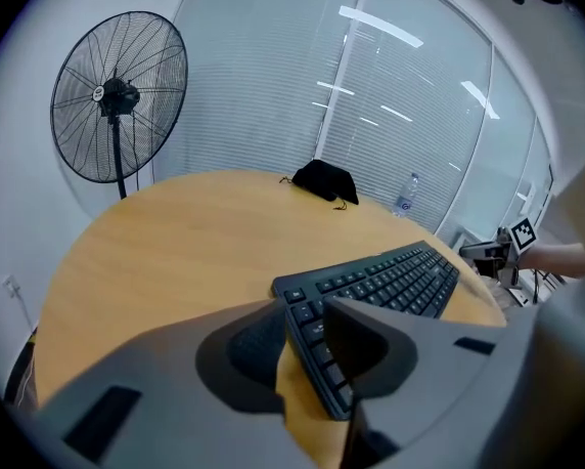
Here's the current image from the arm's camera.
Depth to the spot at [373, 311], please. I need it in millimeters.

67 millimeters

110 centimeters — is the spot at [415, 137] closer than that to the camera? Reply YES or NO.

YES

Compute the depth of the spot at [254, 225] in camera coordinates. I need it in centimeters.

29.9 centimeters

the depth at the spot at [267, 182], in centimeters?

55.7 centimeters

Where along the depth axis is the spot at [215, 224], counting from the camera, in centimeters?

27.1 centimeters

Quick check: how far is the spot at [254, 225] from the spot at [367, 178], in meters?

0.779 meters

